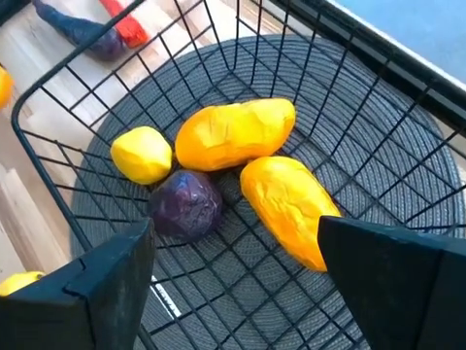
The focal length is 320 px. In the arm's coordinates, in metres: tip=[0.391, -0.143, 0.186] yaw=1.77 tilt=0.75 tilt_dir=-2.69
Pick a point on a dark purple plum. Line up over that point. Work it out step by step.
Dark purple plum: pixel (184, 205)
Spot straight below the gripper: (270, 270)
Error right in the image ≈ -0.064 m
Error up in the image ≈ 0.049 m
Image right, in the arm's axes = (cos(yaw), sin(yaw)) = (cos(1.77), sin(1.77)) = (-0.198, 0.980)
Image up, in the arm's axes = (-sin(yaw), cos(yaw)) = (-0.980, -0.198)
Move = error right × image right + error up × image up = -0.064 × (-0.198, 0.980) + 0.049 × (-0.980, -0.198) = (-0.035, -0.072) m
Target = tip + move = (0.391, -0.143) + (-0.035, -0.072) = (0.356, -0.215) m
Length of the move = √((-0.035)² + (-0.072)²) = 0.080 m
Lined up already (within 0.02 m)? 0.080 ≥ 0.02, so no
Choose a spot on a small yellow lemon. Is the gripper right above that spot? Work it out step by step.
Small yellow lemon: pixel (141, 152)
Spot straight below the gripper: (270, 270)
Error right in the image ≈ -0.110 m
Error up in the image ≈ 0.106 m
Image right, in the arm's axes = (cos(yaw), sin(yaw)) = (cos(1.77), sin(1.77)) = (-0.198, 0.980)
Image up, in the arm's axes = (-sin(yaw), cos(yaw)) = (-0.980, -0.198)
Move = error right × image right + error up × image up = -0.110 × (-0.198, 0.980) + 0.106 × (-0.980, -0.198) = (-0.082, -0.129) m
Target = tip + move = (0.391, -0.143) + (-0.082, -0.129) = (0.309, -0.272) m
Length of the move = √((-0.082)² + (-0.129)²) = 0.153 m
Lined up (within 0.02 m)? 0.153 ≥ 0.02, so no
